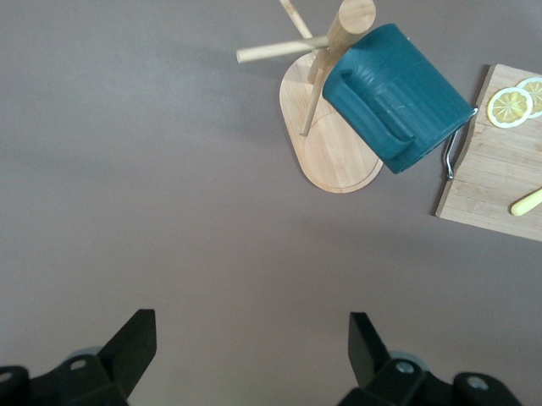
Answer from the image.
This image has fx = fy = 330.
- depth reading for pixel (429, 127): 23.9 cm
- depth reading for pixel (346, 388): 62.7 cm
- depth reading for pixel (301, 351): 61.0 cm
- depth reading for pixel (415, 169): 52.7 cm
